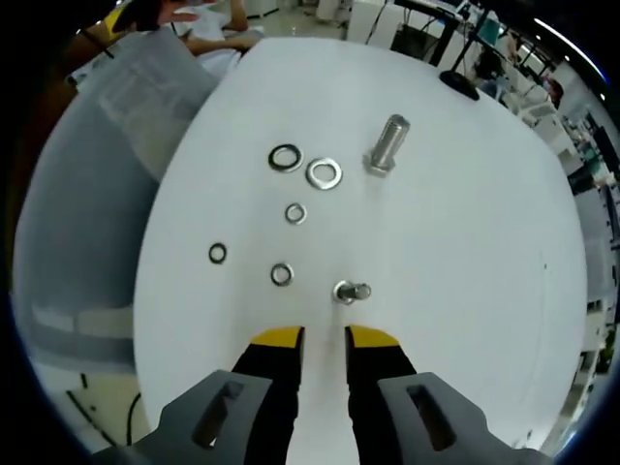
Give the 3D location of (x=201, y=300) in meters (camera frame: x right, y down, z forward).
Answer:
(-0.099, 0.055, 0.152)

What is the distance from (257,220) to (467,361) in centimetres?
26.2

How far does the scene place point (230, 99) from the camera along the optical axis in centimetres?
22.3

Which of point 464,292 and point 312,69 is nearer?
point 464,292

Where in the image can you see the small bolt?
[351,292]

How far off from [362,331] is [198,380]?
0.160 metres

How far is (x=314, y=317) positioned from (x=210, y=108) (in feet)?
0.948

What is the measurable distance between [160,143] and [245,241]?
19.4 centimetres

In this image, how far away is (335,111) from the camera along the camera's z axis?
218mm

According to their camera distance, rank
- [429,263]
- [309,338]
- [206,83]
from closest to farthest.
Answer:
[309,338] → [429,263] → [206,83]

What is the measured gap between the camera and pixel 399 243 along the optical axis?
0.175 metres

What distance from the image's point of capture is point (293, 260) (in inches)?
6.56

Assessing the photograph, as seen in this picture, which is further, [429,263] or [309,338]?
[429,263]

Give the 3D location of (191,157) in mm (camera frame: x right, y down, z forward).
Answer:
(-145, -92, 193)

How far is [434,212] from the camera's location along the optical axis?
0.612 ft

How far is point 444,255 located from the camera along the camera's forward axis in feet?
0.573

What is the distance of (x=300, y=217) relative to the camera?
17.7cm

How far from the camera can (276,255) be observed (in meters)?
0.167
